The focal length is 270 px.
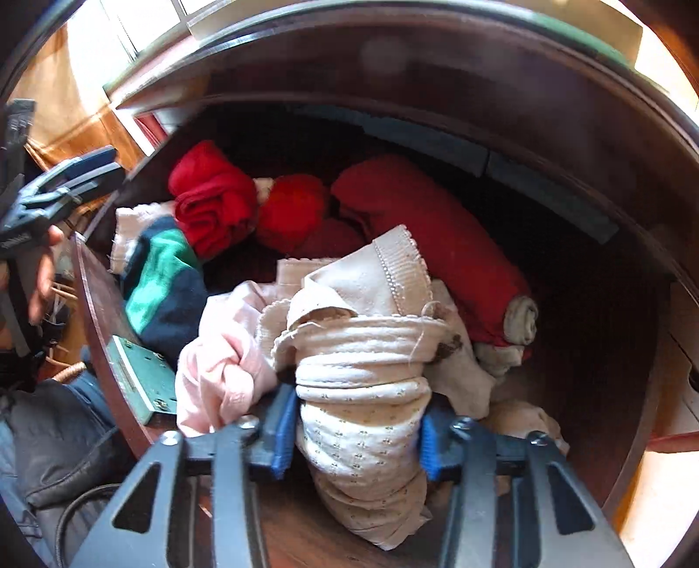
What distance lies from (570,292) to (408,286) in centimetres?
17.9

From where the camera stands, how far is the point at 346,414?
83 millimetres

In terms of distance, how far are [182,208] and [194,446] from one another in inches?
5.62

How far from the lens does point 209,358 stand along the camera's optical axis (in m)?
0.083

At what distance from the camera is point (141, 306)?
5.11 inches

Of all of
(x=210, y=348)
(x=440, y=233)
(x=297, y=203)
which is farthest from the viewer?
(x=297, y=203)

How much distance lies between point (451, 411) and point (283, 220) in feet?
0.499

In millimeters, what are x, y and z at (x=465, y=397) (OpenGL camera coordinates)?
(53, -45, -113)

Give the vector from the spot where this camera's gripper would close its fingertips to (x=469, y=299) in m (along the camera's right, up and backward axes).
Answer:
(0.060, 0.038, -0.002)

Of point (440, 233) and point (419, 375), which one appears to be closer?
point (419, 375)

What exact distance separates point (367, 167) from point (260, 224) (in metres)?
0.083

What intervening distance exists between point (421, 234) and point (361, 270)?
0.211 feet

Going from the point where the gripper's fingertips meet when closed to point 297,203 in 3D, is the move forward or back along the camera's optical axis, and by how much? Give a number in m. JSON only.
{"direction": "forward", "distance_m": 0.044}

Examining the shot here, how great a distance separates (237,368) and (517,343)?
0.133 meters

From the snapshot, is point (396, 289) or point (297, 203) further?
point (297, 203)

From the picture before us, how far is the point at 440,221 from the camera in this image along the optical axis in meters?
0.143

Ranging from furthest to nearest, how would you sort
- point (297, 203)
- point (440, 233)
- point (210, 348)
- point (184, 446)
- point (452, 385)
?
point (297, 203) > point (440, 233) > point (452, 385) > point (210, 348) > point (184, 446)

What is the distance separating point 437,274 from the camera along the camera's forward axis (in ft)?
0.457

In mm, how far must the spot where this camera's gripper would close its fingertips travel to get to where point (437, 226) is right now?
92

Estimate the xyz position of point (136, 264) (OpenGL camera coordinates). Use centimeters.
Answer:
(-14.6, 2.6, -13.7)

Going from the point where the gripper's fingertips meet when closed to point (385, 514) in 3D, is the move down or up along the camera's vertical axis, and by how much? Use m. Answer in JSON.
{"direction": "down", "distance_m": 0.050}

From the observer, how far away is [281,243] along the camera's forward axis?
0.583 feet

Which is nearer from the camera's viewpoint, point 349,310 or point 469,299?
point 349,310

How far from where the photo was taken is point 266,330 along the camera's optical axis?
10.4cm

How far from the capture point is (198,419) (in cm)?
8.5

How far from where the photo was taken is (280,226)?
17.2 cm

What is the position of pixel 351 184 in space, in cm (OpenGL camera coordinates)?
(-0.1, 7.5, -16.0)
